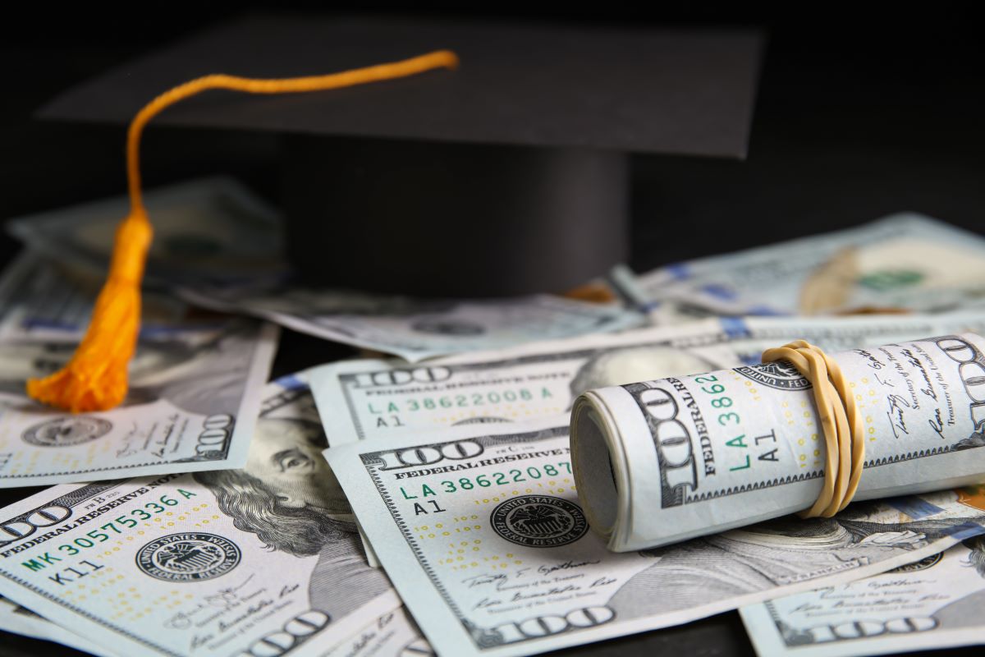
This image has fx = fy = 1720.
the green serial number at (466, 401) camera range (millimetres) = 377
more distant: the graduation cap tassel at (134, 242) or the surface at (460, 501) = graduation cap tassel at (134, 242)
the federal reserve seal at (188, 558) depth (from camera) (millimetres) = 321
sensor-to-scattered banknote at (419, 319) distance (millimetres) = 419
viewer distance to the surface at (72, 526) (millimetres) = 330
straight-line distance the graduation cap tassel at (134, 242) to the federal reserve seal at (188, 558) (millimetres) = 95
